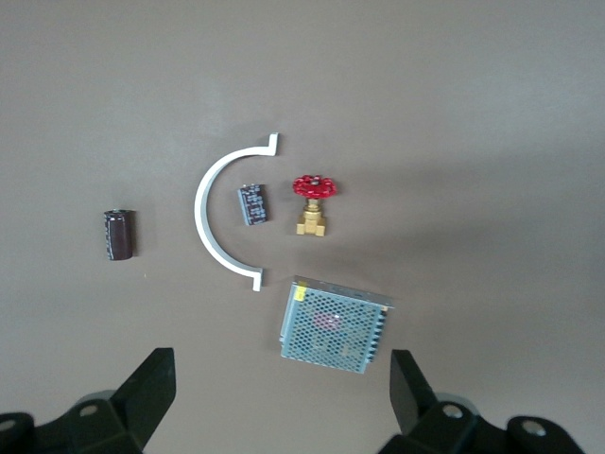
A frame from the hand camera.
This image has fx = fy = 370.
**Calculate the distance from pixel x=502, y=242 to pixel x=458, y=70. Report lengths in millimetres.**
223

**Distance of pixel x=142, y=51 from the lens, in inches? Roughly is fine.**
17

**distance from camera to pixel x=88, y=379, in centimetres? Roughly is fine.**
53

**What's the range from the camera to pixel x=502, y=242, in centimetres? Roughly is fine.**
48

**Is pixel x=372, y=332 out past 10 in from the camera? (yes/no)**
yes

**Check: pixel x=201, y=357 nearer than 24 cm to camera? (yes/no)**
no

